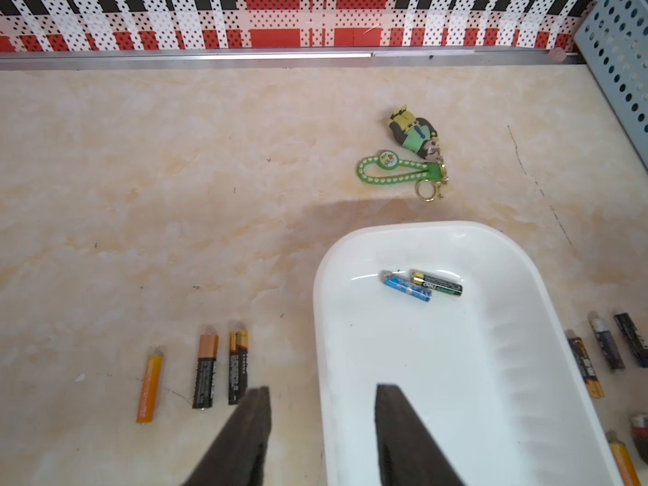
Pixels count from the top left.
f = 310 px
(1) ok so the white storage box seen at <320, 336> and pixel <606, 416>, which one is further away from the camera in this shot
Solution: Pixel <606, 416>.
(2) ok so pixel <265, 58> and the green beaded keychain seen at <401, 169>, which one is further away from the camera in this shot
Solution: Pixel <265, 58>.
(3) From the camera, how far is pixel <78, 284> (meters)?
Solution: 0.264 meters.
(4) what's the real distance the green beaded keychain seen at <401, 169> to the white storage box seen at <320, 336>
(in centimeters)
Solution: 20.0 centimeters.
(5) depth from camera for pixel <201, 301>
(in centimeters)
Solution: 26.7 centimeters.
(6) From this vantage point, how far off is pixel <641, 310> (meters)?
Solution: 0.295 meters.
